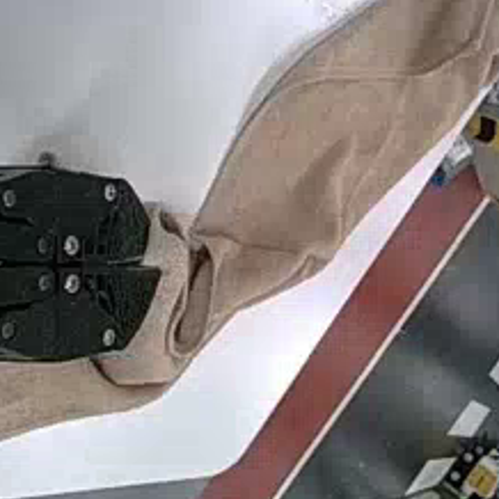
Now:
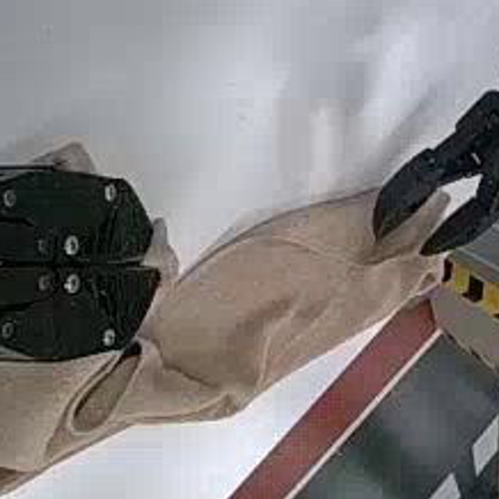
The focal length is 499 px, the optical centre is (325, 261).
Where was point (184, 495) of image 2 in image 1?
[276, 341]
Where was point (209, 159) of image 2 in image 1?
out of view
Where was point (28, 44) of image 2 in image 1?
out of view
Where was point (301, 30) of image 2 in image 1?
out of view
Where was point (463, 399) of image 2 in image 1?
out of view
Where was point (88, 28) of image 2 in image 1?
out of view
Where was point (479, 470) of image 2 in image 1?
out of view
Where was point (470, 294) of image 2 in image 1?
out of view
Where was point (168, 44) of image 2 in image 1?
out of view
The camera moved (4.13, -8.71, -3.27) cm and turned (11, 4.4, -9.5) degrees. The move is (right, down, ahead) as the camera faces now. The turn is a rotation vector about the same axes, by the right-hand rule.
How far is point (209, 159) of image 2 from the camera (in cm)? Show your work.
In image 1: out of view, so can't triangulate
Depth ≈ 36.9 cm
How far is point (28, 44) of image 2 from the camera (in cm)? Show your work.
In image 1: out of view, so can't triangulate
Depth ≈ 25.6 cm
